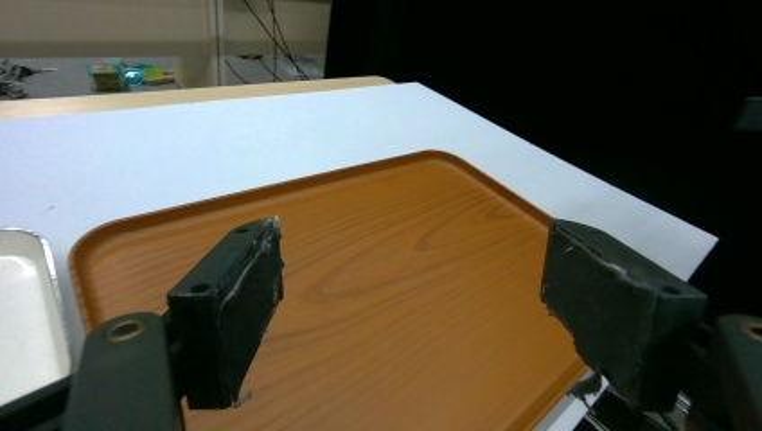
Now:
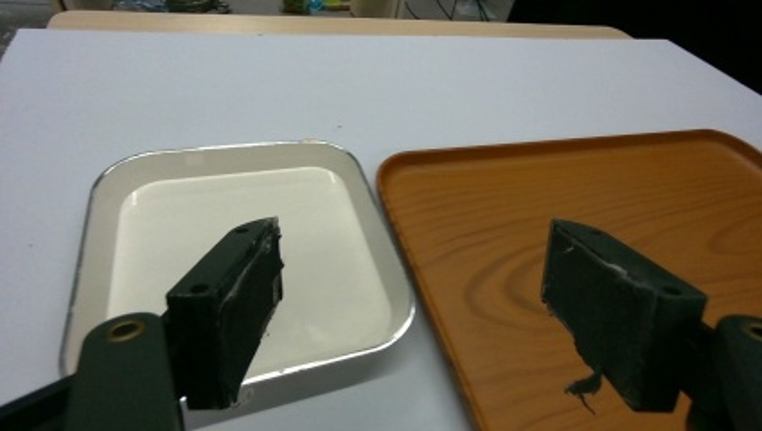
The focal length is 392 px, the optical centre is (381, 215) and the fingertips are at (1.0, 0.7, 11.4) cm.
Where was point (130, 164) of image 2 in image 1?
out of view
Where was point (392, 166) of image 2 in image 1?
[95, 238]
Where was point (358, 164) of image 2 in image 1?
[43, 245]
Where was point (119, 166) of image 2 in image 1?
out of view
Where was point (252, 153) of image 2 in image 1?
out of view
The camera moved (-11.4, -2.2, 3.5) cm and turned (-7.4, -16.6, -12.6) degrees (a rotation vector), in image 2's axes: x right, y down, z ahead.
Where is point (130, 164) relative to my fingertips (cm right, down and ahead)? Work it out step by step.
Same point in image 1: out of view, so can't triangulate
Estimated depth: about 23.0 cm
Right of the camera: about -14.9 cm
Down from the camera: about -3.1 cm
From the fingertips = (right, down, depth) - fingertips = (-14.9, -3.1, 23.0) - (1.0, 0.7, 11.4) = (-15.9, -3.8, 11.6) cm
Between the fingers? no
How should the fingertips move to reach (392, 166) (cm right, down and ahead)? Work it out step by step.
Same point in image 1: (95, 238)
Lens distortion: small
Without the rotation = (95, 238) rotated by (7.4, 16.6, 12.6) degrees = (246, 145)
Parallax in x = 246 - 392 = -146 px
Pixels from centre = 246 - 381 = -135 px
Depth = (focal length * move right - pixels from centre * move ahead) / parallax = (392 * (-11.4) - (-135) * 3.5) / (-146) = (-4468.8 - (-472.5)) / (-146) = -3996.3 / (-146) = 27.4 cm
Right of the camera = (x - centre x) * depth / focal length = (392 - 381) * 27.4 / 392 = 0.8 cm
Down from the camera = (y - centre y) * depth / focal length = (166 - 215) * 27.4 / 392 = -3.4 cm
From the fingertips = (right, down, depth) - fingertips = (0.8, -3.4, 27.4) - (1.0, 0.7, 11.4) = (-0.2, -4.1, 16.0) cm
Between the fingers? no
